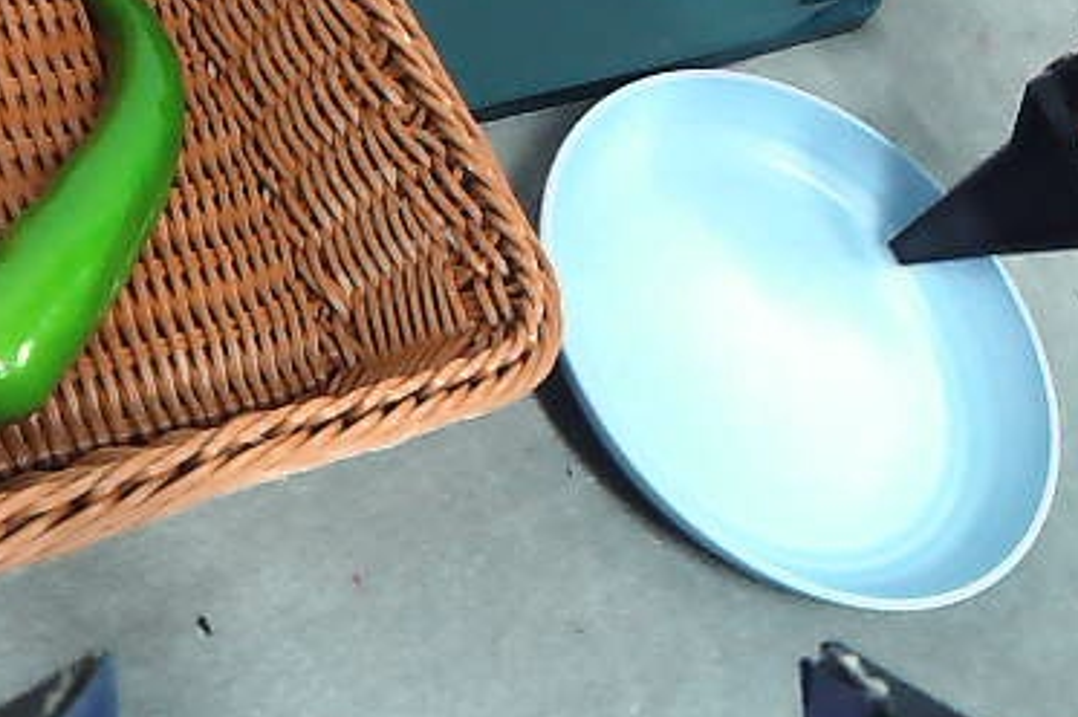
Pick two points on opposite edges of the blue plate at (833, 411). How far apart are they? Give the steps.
Physical size ≈ 19.5 cm
Edge pixels: (605, 103), (983, 584)
Size in pixels = sqrt((983 - 605)^2 + (584 - 103)^2) = 612 px
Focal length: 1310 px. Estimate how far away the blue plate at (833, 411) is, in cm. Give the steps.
Distance from the camera = focal length * physical size / size in pixels = 1310 * 19.5 / 612 = 41.7 cm
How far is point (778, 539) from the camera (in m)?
0.40
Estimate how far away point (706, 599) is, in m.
0.39
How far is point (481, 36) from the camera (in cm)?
45.0
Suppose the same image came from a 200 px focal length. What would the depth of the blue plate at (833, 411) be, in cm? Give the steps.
Distance from the camera = focal length * physical size / size in pixels = 200 * 19.5 / 612 = 6.4 cm
